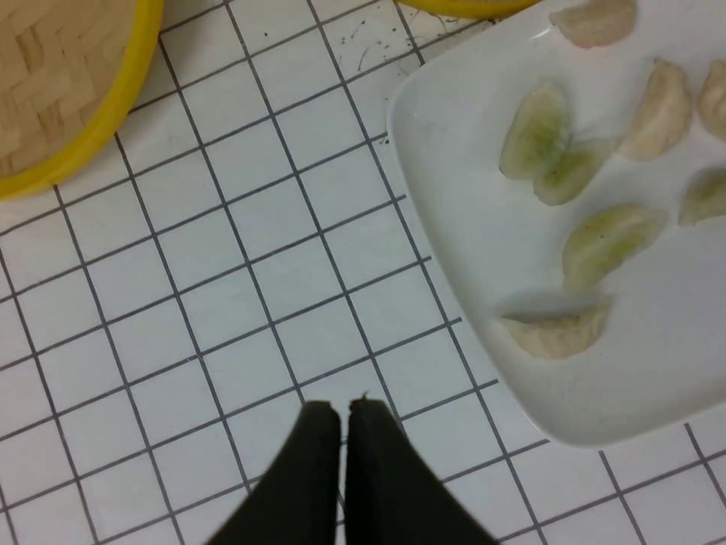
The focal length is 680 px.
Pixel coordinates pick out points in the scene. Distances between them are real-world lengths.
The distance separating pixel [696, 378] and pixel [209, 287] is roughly 27.6 centimeters.
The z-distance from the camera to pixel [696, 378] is 37.8 centimeters.
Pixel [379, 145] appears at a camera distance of 41.0 centimeters.
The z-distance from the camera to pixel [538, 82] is 40.2 centimeters.
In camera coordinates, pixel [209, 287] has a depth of 40.6 centimeters.
